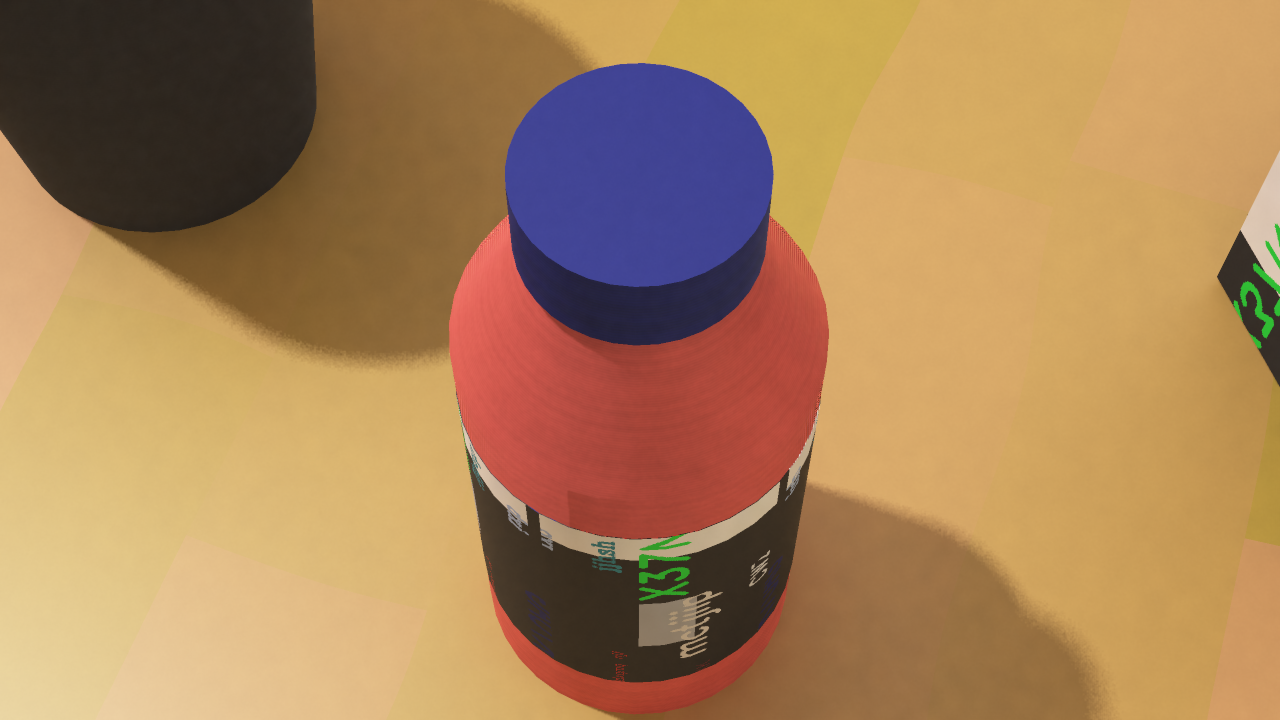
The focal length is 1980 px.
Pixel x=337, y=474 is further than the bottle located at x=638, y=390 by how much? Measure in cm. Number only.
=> 10.0
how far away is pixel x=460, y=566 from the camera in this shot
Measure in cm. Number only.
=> 32.2
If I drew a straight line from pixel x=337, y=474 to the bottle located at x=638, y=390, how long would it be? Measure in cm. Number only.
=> 11.3
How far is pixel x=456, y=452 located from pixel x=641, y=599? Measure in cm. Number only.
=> 7.3
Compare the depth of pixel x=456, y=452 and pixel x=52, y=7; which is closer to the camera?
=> pixel x=52, y=7
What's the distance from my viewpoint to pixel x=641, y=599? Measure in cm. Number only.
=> 26.8
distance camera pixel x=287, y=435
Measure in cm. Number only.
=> 33.4
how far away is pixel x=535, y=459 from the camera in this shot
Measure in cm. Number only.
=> 24.1
